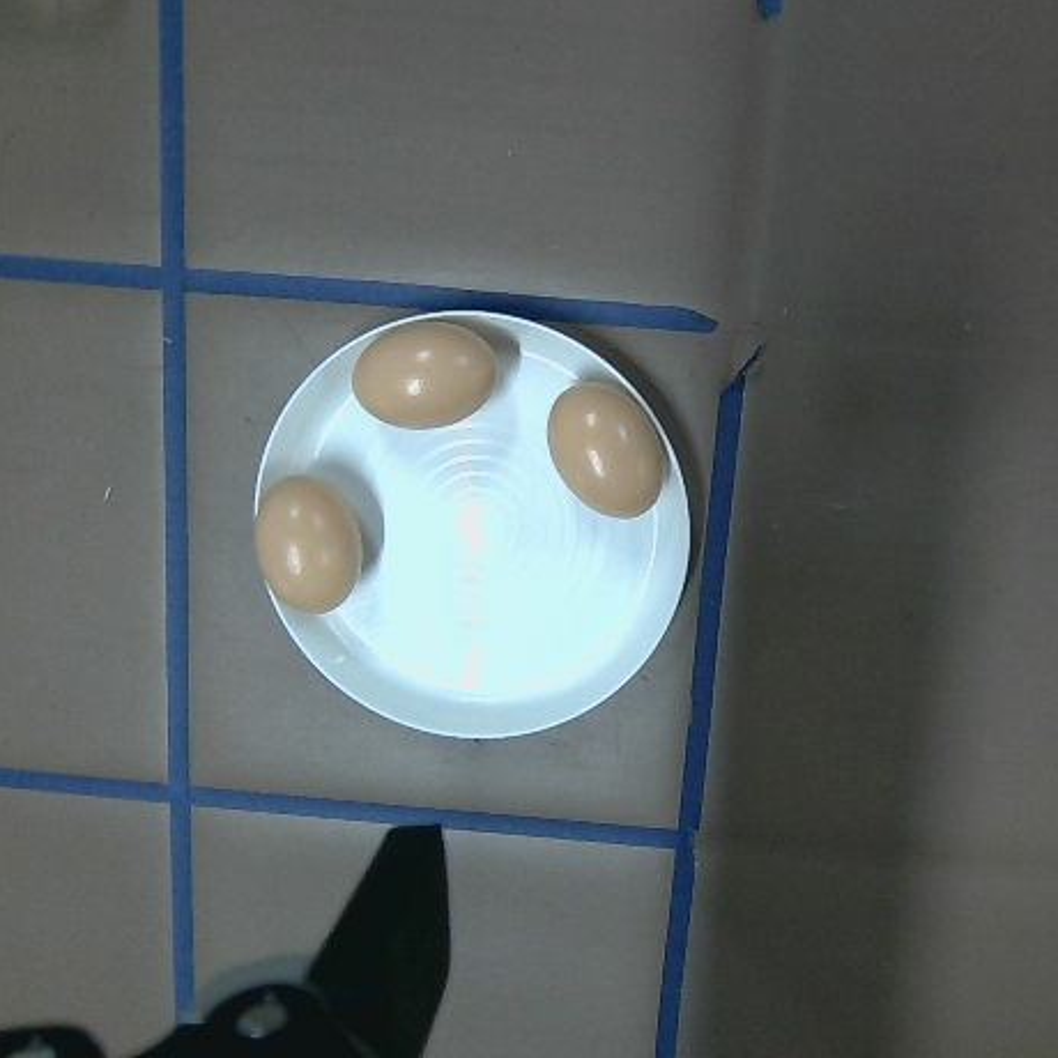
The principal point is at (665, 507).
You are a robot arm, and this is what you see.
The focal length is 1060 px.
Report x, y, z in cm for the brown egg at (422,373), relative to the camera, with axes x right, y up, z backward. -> -9.5, 5.2, -41.4
